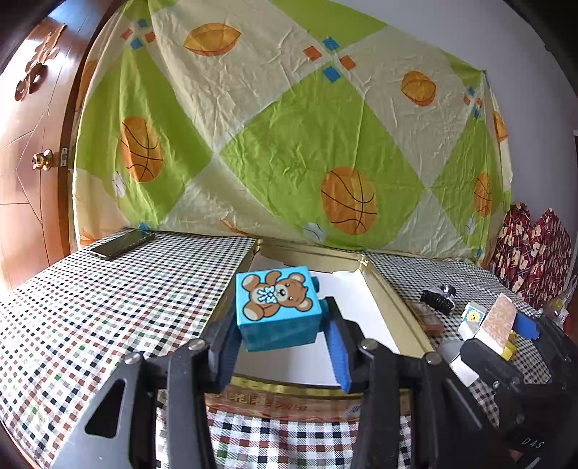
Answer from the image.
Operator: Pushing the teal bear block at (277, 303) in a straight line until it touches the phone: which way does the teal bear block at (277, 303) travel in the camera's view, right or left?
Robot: left
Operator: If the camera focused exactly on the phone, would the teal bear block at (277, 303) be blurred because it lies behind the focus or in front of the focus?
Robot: in front of the focus
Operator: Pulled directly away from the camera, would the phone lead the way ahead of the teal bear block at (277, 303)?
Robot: yes
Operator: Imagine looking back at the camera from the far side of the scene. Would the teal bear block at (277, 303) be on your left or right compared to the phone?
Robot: left
